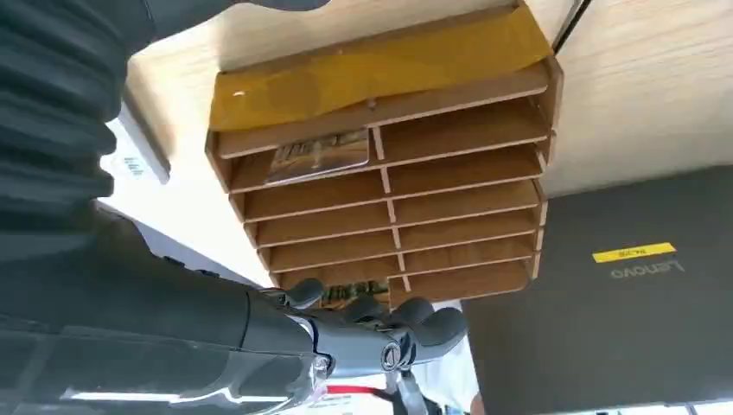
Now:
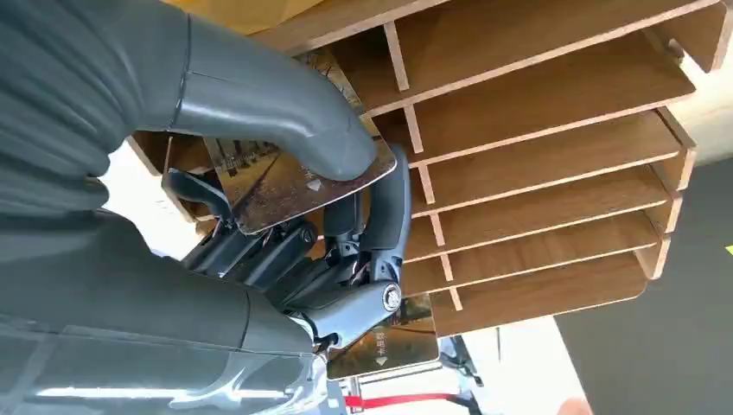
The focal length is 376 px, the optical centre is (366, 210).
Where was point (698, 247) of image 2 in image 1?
[577, 256]
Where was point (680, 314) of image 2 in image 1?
[554, 305]
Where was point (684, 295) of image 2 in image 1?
[559, 291]
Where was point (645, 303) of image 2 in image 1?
[531, 296]
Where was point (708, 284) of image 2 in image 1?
[577, 284]
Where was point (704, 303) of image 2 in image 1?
[572, 298]
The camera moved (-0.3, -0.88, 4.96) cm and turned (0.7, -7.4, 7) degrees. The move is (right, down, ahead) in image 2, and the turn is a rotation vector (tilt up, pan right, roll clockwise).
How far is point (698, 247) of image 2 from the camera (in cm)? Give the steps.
Match in image 1: (577, 256)
Lens distortion: small
With the camera's turn undone = (577, 256) rotated by (-0.7, 7.4, -7) degrees = (651, 233)
Shift in x = 651 - 698 = -47 px
Pixels from centre = 651 - 366 = 285 px
Depth = (focal length * move right - pixels from centre * move ahead) / shift = (376 * (-0.3) - 285 * 4.96) / (-47) = (-112.8 - 1413.6) / (-47) = -1526.4 / (-47) = 32.5 cm
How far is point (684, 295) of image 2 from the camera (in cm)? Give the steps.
Match in image 1: (559, 291)
Lens distortion: small
With the camera's turn undone = (559, 291) rotated by (-0.7, 7.4, -7) degrees = (635, 273)
Shift in x = 635 - 684 = -49 px
Pixels from centre = 635 - 366 = 269 px
Depth = (focal length * move right - pixels from centre * move ahead) / shift = (376 * (-0.3) - 269 * 4.96) / (-49) = (-112.8 - 1334.24) / (-49) = -1447.04 / (-49) = 29.5 cm
